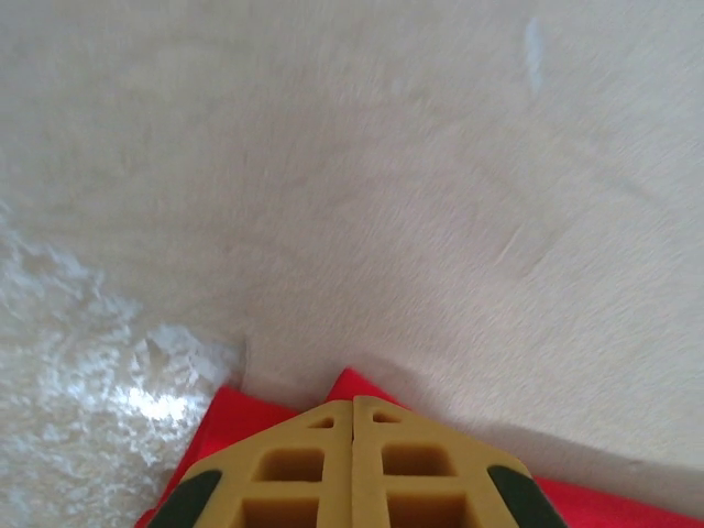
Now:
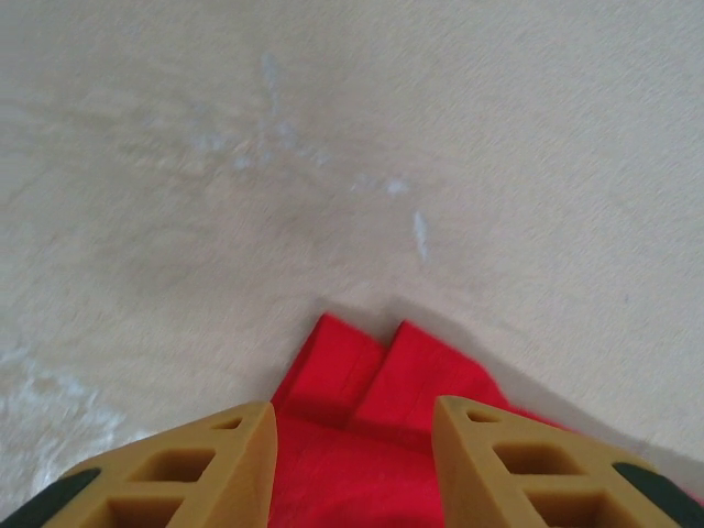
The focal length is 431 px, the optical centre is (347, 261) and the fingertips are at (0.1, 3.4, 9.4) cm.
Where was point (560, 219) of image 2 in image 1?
out of view
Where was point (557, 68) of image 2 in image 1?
out of view
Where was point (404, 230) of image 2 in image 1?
[511, 48]
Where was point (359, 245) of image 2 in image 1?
[448, 73]
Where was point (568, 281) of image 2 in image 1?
out of view
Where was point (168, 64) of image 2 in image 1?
out of view
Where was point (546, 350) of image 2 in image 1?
[684, 225]
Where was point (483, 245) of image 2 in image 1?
[620, 73]
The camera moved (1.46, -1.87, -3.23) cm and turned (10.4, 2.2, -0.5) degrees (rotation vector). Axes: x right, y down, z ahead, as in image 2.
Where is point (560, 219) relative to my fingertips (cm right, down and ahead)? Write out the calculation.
Same point in image 1: out of view, so can't triangulate
Depth ≈ 14.0 cm
Right of the camera = (x - centre x) × depth / focal length = (560 - 347) × 14.0 / 431 = 6.9 cm
Down from the camera = (y - centre y) × depth / focal length = (219 - 261) × 14.0 / 431 = -1.4 cm
From the fingertips = (right, down, depth) - fingertips = (6.9, -1.4, 14.0) - (0.1, 3.4, 9.4) = (6.8, -4.8, 4.6) cm
If I closed now, would that point be between the fingertips? no
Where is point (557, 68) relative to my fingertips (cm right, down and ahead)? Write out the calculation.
Same point in image 1: out of view, so can't triangulate
Depth ≈ 13.7 cm
Right of the camera = (x - centre x) × depth / focal length = (557 - 347) × 13.7 / 431 = 6.7 cm
Down from the camera = (y - centre y) × depth / focal length = (68 - 261) × 13.7 / 431 = -6.1 cm
From the fingertips = (right, down, depth) - fingertips = (6.7, -6.1, 13.7) - (0.1, 3.4, 9.4) = (6.6, -9.5, 4.3) cm
If I closed now, would that point be between the fingertips? no
